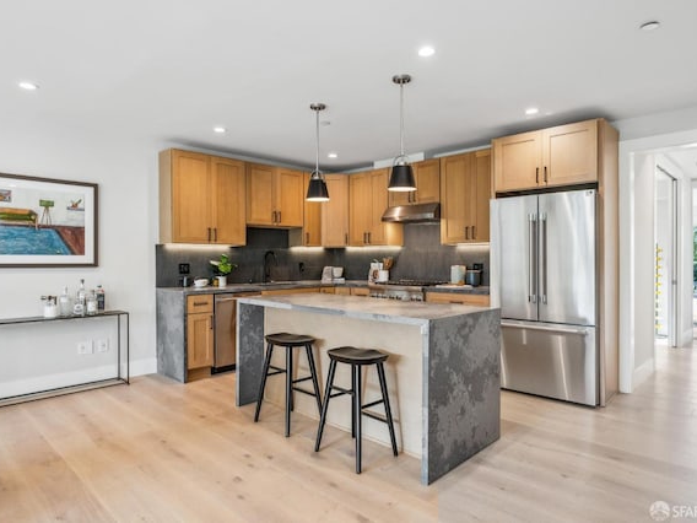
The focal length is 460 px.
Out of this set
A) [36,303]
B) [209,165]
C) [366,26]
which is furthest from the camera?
[209,165]

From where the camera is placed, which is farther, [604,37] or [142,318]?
[142,318]

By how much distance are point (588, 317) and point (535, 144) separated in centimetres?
163

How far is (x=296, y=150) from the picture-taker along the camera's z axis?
547cm

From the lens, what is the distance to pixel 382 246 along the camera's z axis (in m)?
6.15

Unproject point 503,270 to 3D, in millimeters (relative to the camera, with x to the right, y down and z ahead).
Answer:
(1472, 88, 4415)

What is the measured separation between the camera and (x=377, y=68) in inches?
122

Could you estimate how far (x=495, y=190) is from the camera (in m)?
4.59

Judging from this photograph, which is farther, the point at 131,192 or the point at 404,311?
the point at 131,192

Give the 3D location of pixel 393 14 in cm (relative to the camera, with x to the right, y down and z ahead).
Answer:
(23, -129, 242)

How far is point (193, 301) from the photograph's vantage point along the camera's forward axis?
4624mm

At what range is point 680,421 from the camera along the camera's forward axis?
3.52 metres

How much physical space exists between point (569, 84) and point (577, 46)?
664mm

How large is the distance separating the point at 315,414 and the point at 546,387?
6.84ft

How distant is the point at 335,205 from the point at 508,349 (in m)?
3.05

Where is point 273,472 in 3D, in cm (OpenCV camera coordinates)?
(-44, 122, 266)

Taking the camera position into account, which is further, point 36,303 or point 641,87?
point 36,303

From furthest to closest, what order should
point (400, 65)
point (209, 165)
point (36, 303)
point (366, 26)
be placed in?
point (209, 165) > point (36, 303) > point (400, 65) > point (366, 26)

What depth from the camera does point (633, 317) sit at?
14.6ft

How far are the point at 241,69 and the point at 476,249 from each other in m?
3.43

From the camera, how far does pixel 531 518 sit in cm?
220

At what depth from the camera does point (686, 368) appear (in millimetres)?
5237

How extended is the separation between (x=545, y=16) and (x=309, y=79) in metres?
1.56
